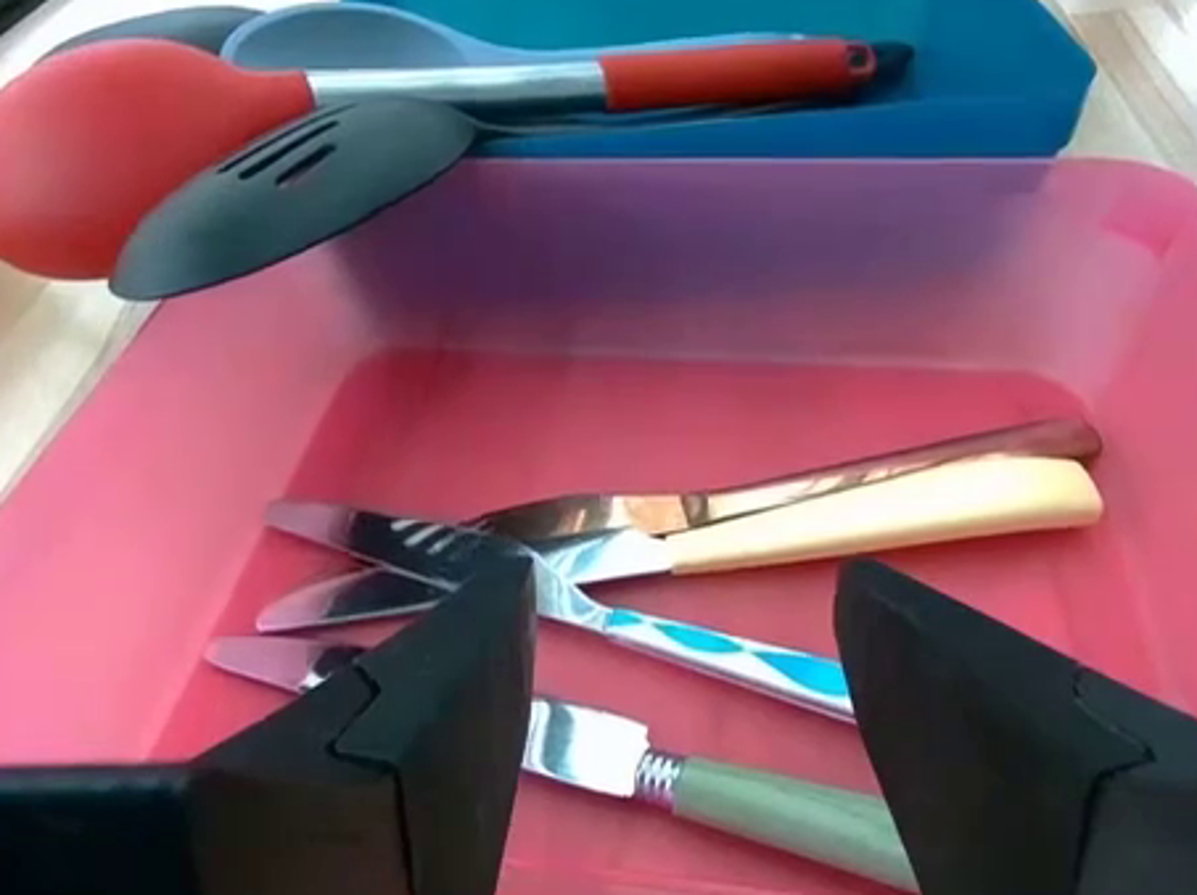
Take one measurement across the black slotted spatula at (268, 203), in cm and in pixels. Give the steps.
Physical span ≈ 10.0 cm
Opposite edges: (112, 286), (451, 108)
Apparent span = √((451 − 112)² + (286 − 108)²) = 383 px
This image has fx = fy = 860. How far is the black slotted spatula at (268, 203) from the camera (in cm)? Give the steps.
Depth = focal length × physical span / apparent span = 860 × 10.0 / 383 = 22.5 cm
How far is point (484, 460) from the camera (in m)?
0.26
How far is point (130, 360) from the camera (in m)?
0.20
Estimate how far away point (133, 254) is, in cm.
21.0
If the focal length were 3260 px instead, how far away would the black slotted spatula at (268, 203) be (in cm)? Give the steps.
Depth = focal length × physical span / apparent span = 3260 × 10.0 / 383 = 85.1 cm
